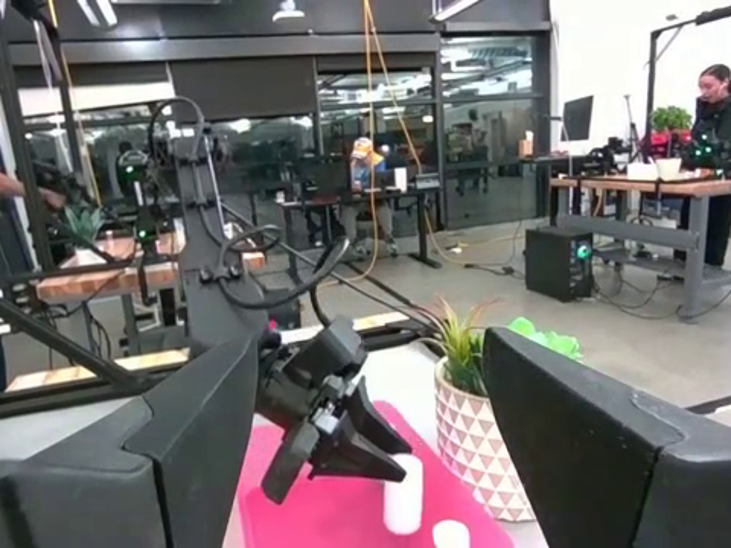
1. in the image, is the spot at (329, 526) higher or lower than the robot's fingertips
The spot at (329, 526) is lower in the image.
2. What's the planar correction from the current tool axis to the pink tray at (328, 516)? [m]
Move 0.016 m to the left and 0.342 m down.
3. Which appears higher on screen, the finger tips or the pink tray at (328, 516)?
In the 2D image, the finger tips appear higher than the pink tray at (328, 516).
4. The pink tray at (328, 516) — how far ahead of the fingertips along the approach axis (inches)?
Roughly 10.7 in ahead of the tips.
